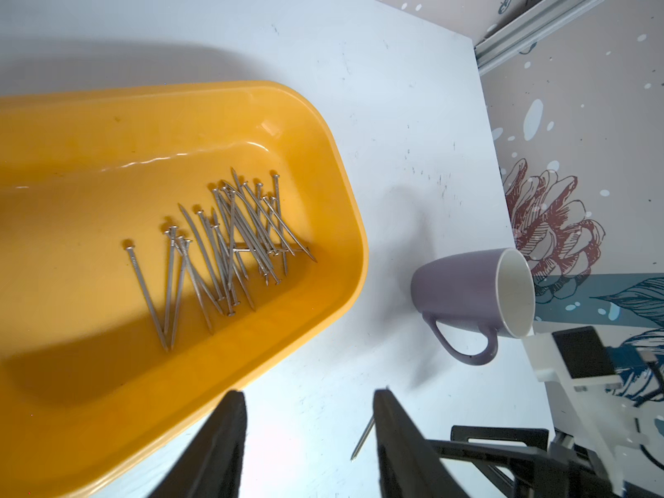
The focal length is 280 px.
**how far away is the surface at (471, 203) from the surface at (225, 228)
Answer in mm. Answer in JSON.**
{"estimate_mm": 397}

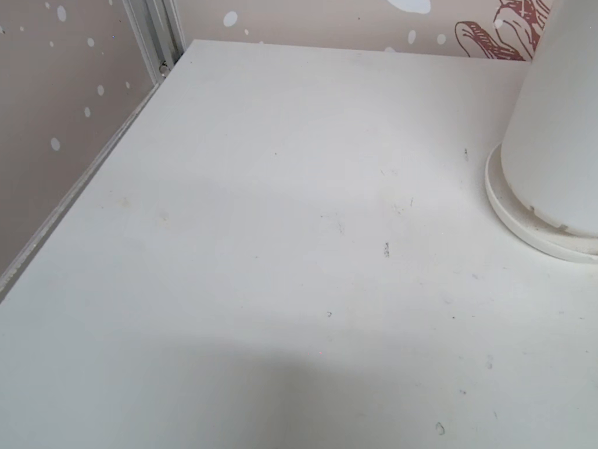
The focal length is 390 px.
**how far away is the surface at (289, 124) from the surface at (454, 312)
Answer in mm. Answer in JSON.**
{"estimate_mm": 212}

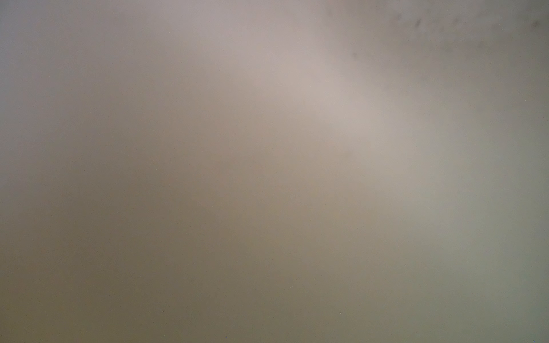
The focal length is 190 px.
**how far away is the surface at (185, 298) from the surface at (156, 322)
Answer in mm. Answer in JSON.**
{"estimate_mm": 10}

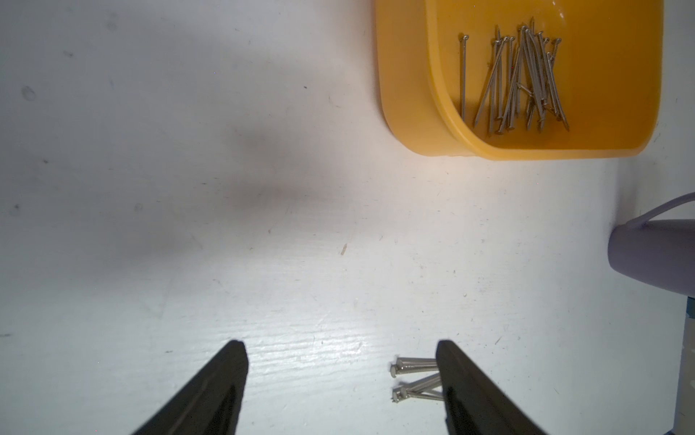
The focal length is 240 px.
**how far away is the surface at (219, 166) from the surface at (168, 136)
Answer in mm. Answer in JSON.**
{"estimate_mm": 27}

